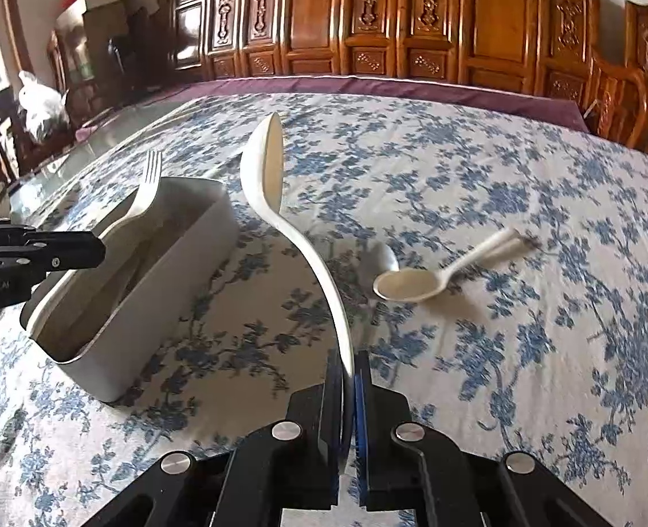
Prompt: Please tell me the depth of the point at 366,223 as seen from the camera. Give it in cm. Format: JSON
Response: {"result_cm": 32.0}

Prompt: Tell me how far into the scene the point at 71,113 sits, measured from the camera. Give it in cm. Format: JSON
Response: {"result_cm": 129.1}

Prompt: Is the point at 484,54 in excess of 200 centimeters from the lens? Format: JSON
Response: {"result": false}

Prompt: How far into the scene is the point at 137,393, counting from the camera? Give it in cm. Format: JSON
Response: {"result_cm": 21.6}

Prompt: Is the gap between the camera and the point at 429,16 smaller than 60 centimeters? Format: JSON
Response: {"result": false}

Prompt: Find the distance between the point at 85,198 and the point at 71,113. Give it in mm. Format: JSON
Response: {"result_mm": 1355}

